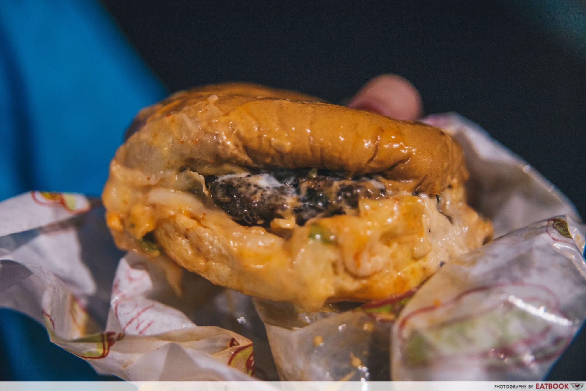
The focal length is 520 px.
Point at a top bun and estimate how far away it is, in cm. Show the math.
Position in the image: (289, 136)
Endpoints: (133, 124), (462, 153)
Size in the image = √((462 - 133)² + (153 - 124)²) = 330 px
True size ≈ 9.4 cm
Depth = focal length · true size / size in the image = 520 · 9.4 / 330 = 14.8 cm
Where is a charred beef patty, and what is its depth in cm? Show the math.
Position in the image: (290, 195)
Endpoints: (212, 197), (385, 191)
Size in the image = √((385 - 212)² + (197 - 191)²) = 173 px
True size ≈ 5.0 cm
Depth = focal length · true size / size in the image = 520 · 5.0 / 173 = 15.0 cm
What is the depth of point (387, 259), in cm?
14.3
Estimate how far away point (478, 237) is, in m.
0.174
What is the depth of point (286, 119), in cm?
14.5
